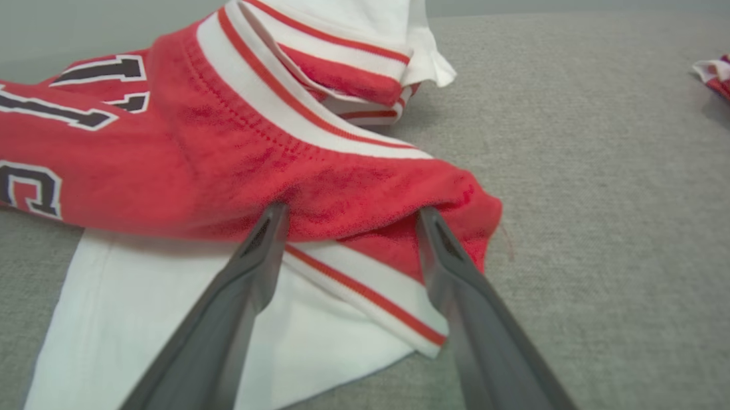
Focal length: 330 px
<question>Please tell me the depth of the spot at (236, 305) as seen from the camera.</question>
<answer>The spot at (236, 305) sits about 0.073 meters away.</answer>
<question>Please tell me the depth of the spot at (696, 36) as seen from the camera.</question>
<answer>The spot at (696, 36) sits about 0.236 meters away.</answer>
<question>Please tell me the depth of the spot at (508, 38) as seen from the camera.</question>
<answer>The spot at (508, 38) sits about 0.246 meters away.</answer>
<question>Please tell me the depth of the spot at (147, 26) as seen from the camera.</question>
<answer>The spot at (147, 26) sits about 0.601 meters away.</answer>
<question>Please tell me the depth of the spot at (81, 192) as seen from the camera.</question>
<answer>The spot at (81, 192) sits about 0.115 meters away.</answer>
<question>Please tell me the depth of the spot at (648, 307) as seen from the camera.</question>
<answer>The spot at (648, 307) sits about 0.106 meters away.</answer>
